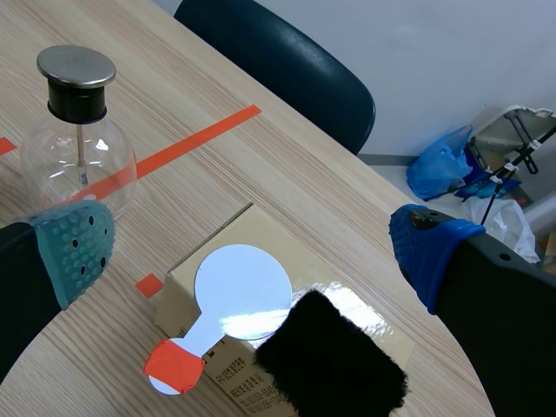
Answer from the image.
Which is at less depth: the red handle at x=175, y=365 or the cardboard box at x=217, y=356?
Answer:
The red handle
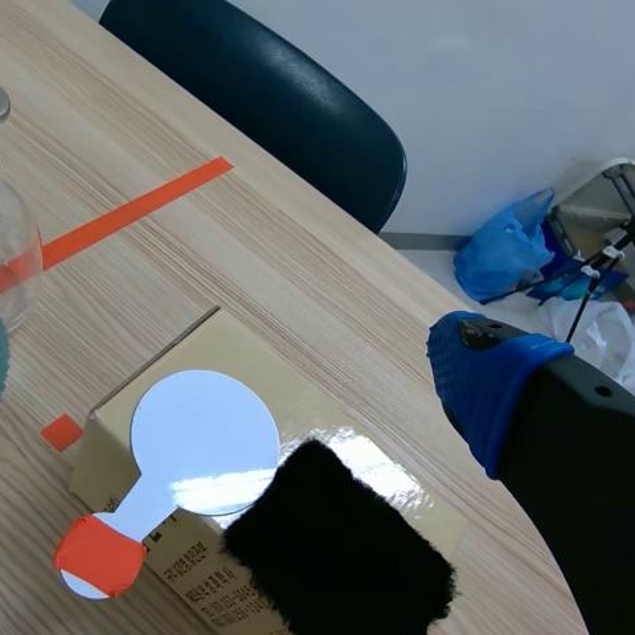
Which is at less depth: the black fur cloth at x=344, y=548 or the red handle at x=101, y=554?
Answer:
The red handle
